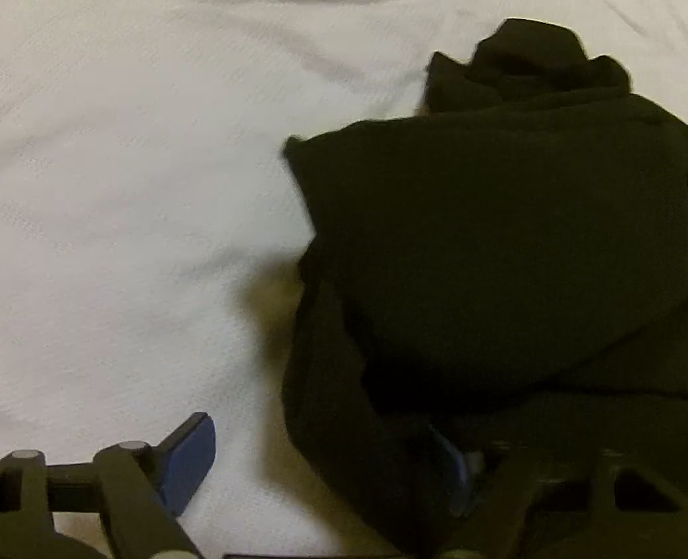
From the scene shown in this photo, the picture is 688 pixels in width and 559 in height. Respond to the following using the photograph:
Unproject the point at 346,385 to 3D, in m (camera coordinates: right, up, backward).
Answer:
(0.001, -0.031, -0.142)

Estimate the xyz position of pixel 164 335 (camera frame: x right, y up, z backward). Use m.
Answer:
(-0.068, -0.021, -0.180)

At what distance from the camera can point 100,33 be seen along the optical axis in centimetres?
21.4

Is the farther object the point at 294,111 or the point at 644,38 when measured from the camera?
the point at 644,38

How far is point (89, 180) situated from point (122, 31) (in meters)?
0.09

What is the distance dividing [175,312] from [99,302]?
0.03m

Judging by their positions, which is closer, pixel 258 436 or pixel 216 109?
pixel 258 436

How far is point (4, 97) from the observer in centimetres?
18.7

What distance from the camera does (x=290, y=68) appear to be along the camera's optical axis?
23.7 cm

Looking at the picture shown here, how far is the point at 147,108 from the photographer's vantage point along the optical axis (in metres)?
0.21

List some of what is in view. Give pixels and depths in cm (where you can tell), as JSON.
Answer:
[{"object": "white bed", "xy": [31, 180], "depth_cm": 18.4}, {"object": "black garment", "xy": [512, 279]}]

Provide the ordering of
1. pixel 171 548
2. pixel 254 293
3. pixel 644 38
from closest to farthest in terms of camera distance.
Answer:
pixel 171 548
pixel 254 293
pixel 644 38

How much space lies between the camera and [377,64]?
9.92 inches

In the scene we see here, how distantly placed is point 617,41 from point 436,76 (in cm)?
19.7

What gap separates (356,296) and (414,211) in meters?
0.04

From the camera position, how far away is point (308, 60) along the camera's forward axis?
0.24 meters

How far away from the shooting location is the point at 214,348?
7.22 inches

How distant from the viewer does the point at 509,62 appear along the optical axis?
0.830ft
